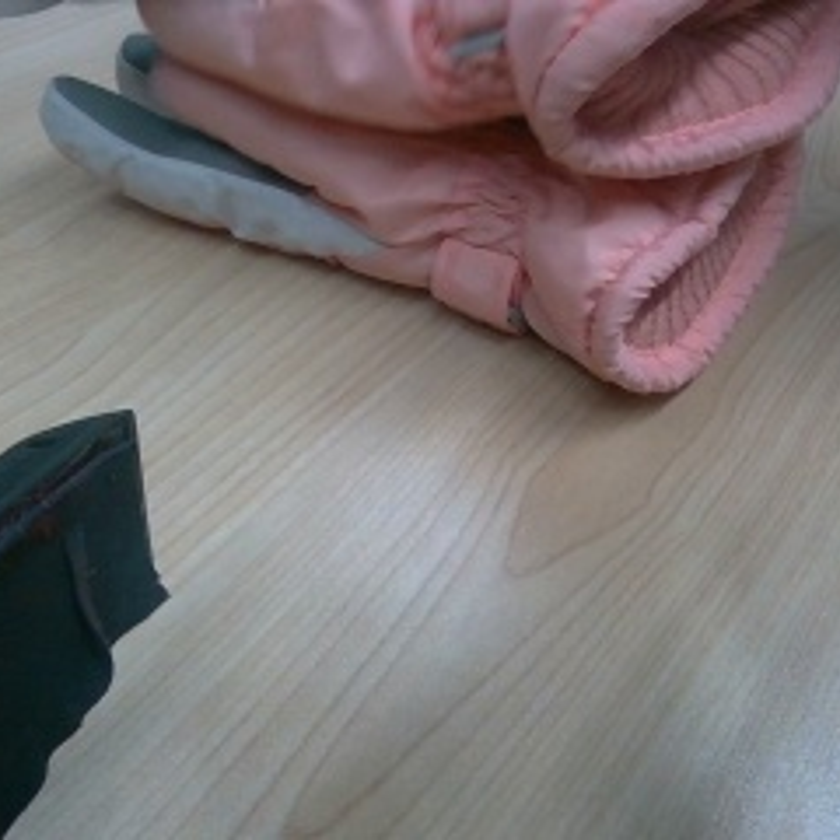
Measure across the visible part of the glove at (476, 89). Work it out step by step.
Real span ≈ 13.6 cm
Edge pixels: (246, 89), (834, 89)
Span in the image = 834 - 246 = 588 px
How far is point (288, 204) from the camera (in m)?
0.205
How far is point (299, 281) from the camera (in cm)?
21.3
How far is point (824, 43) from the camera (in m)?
0.152
